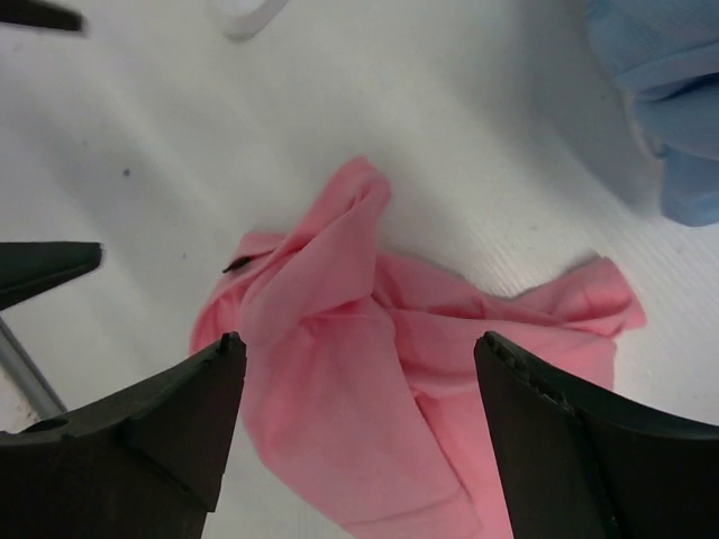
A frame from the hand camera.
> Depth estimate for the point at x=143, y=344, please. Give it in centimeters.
33.0cm
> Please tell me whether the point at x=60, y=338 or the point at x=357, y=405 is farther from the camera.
The point at x=60, y=338
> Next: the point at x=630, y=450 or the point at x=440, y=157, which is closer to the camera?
The point at x=630, y=450
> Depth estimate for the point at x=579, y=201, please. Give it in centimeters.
27.9cm
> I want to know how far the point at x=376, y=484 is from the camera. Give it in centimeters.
25.6cm
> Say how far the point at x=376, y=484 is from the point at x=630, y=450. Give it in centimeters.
21.9cm
